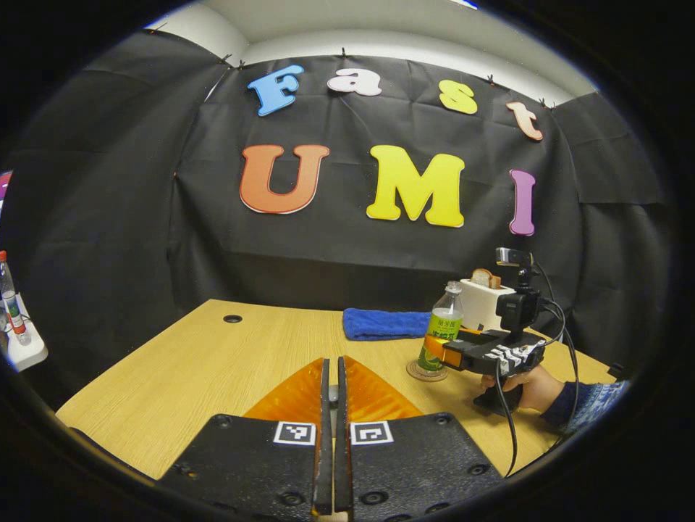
Kindly provide the distance between point (462,160) and point (334,96). (Unit: cm)
58.6 cm.
Point (334,96) and point (148,286): which one is nearer to the camera?
Point (148,286).
how far away is point (422,280) from the camera in this shot
(Unit: cm)
70.5 cm.
What's the distance to point (242,98) from the camera position? (Unit: cm)
68.9 cm.
I want the depth gap: how far behind point (452,296) is point (462,160)? (Unit: cm)
35.6 cm.
Give me the depth of point (342,123). (Unit: cm)
72.5 cm.
